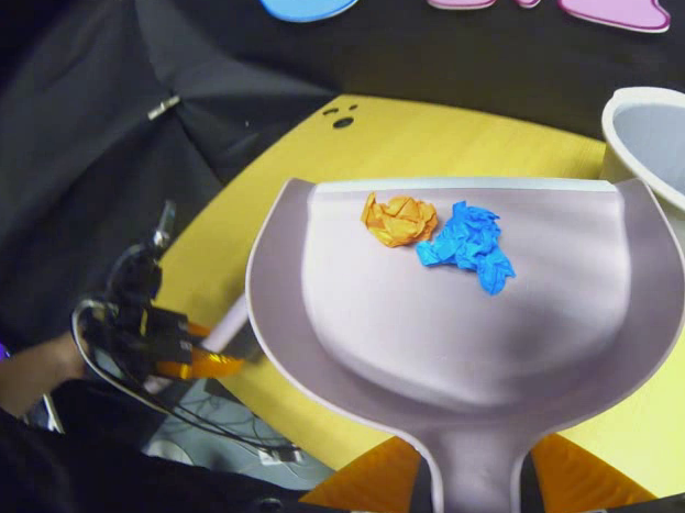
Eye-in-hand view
the orange paper ball near <400, 219> camera distance ... 178 mm
the lilac dustpan near <474, 331> camera range ... 150 mm
the blue paper ball near <466, 245> or pixel <654, 301> farther away ... the blue paper ball near <466, 245>
pixel <547, 493> range from camera ... 65 mm
pixel <570, 309> compared to pixel <290, 198>, nearer ... pixel <570, 309>
pixel <620, 494> camera range ... 52 mm
pixel <526, 221> distance from lens ... 158 mm
